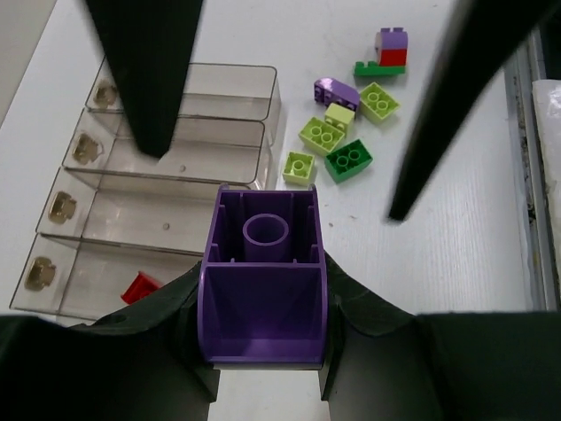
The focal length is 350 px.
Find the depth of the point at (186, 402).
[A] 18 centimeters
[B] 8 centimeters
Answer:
B
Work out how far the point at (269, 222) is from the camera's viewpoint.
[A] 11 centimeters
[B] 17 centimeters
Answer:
A
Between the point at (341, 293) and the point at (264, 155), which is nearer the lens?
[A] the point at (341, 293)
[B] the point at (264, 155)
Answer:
A
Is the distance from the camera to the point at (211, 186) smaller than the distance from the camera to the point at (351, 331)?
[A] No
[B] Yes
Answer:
A
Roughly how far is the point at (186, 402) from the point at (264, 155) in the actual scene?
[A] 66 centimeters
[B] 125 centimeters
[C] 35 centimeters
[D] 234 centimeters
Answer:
C
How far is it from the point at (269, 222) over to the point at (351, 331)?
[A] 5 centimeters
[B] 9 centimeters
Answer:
A
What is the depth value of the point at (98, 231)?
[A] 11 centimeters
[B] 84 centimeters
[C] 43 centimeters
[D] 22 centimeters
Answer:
C
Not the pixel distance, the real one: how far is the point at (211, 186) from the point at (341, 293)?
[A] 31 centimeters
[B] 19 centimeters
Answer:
A
